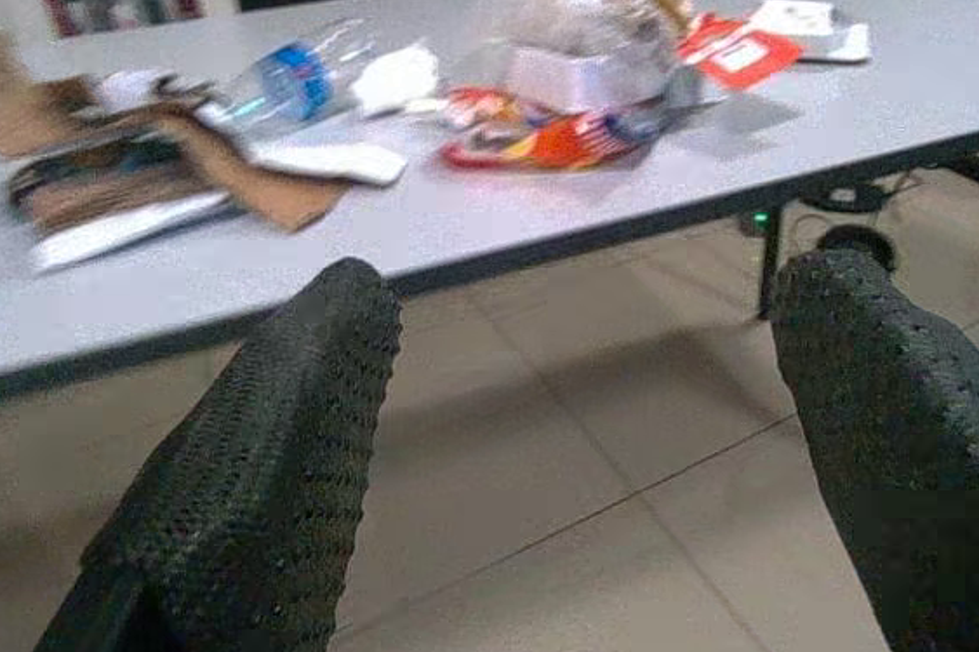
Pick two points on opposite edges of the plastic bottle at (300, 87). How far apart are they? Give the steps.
True span ≈ 5.6 cm
Edge pixels: (281, 47), (317, 120)
Apparent span = sqrt((317 - 281)^2 + (120 - 47)^2) = 81 px
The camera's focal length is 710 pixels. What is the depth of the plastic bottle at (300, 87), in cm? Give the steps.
Depth = focal length * true span / apparent span = 710 * 5.6 / 81 = 49.1 cm
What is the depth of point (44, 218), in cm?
36.3
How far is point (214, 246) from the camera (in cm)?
37.6
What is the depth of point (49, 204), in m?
0.366
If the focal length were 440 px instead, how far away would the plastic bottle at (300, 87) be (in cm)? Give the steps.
Depth = focal length * true span / apparent span = 440 * 5.6 / 81 = 30.4 cm
